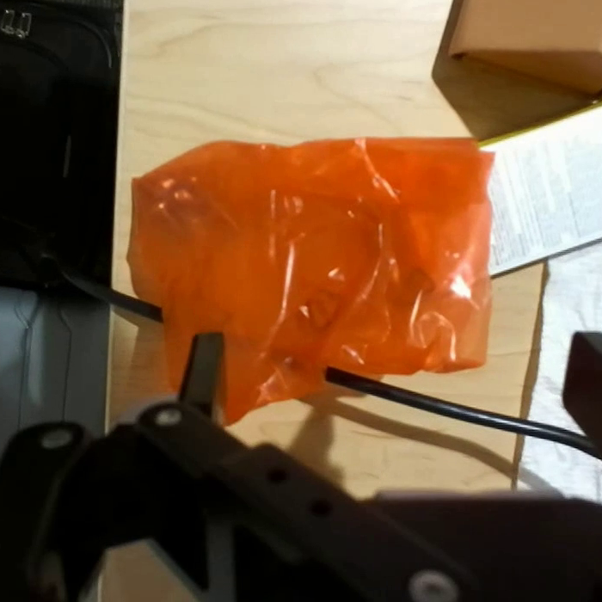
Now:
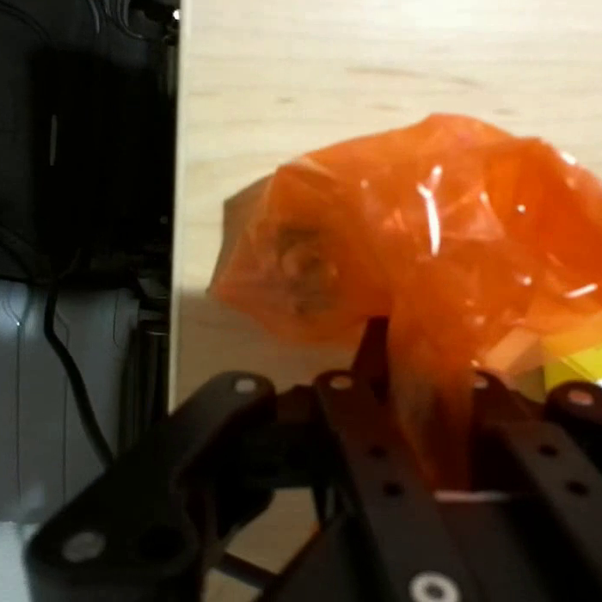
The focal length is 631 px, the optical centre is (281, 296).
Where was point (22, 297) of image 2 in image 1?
[31, 302]
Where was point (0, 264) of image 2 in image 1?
[14, 268]
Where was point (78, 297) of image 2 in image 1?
[81, 305]
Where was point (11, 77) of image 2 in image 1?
[34, 104]
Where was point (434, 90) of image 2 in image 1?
out of view
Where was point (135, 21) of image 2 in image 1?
hidden
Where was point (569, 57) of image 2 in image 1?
out of view
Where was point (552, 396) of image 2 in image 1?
on the gripper
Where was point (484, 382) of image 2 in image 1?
on the gripper
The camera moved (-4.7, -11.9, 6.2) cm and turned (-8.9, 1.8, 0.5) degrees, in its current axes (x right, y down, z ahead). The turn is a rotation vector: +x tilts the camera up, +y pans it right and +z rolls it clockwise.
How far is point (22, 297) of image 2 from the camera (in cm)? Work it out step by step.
In image 1: (31, 302)
Lens distortion: small
Without the rotation = (31, 302) rotated by (8.9, -1.8, -0.5) degrees = (5, 205)
Parallax in y = 205 - 297 = -92 px
Pixels from centre = 205 - 296 = -91 px
Depth = (focal length * move down - pixels from centre * move ahead) / parallax = (631 * (-11.9) - (-91) * 6.2) / (-92) = (-7508.9 - (-564.2)) / (-92) = -6944.7 / (-92) = 75.5 cm
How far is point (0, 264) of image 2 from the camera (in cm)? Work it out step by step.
In image 1: (14, 268)
Lens distortion: small
Without the rotation = (14, 268) rotated by (8.9, -1.8, -0.5) degrees = (-16, 170)
Parallax in y = 170 - 264 = -94 px
Pixels from centre = 170 - 296 = -126 px
Depth = (focal length * move down - pixels from centre * move ahead) / parallax = (631 * (-11.9) - (-126) * 6.2) / (-94) = (-7508.9 - (-781.2)) / (-94) = -6727.7 / (-94) = 71.6 cm
